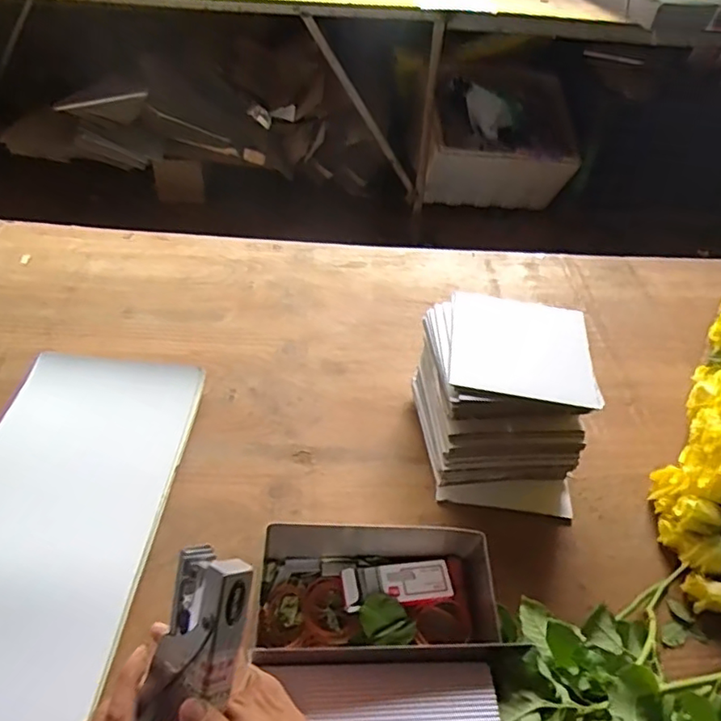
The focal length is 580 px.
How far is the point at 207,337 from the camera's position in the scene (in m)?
0.83

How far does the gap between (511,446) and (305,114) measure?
160.1 centimetres

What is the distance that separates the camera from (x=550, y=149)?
7.189 feet

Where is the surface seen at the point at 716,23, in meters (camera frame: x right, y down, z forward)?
(1.069, -1.013, 1.747)

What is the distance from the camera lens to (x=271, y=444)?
0.70 m

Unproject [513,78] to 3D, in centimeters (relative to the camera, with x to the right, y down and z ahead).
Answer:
(57.9, -106.8, 220.1)

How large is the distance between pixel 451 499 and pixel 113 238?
66.5 centimetres

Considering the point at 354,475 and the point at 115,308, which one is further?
the point at 115,308

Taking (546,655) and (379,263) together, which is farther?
(379,263)

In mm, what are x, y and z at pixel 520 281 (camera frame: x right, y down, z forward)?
(269, -132, 977)

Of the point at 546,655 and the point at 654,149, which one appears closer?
the point at 546,655

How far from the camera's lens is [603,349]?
868 millimetres

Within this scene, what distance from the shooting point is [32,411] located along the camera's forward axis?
67.7cm

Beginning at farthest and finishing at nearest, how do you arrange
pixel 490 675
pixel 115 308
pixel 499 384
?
pixel 115 308 → pixel 499 384 → pixel 490 675

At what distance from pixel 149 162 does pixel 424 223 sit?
1.02 m

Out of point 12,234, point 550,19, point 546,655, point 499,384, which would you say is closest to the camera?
point 546,655

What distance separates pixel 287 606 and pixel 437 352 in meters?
0.31

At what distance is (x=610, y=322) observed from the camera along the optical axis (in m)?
0.92

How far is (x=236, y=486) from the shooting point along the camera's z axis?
0.65m

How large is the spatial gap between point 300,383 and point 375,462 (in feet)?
0.51

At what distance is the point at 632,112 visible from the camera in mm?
2061

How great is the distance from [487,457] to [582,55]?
2027 millimetres

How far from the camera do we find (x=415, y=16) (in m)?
1.71
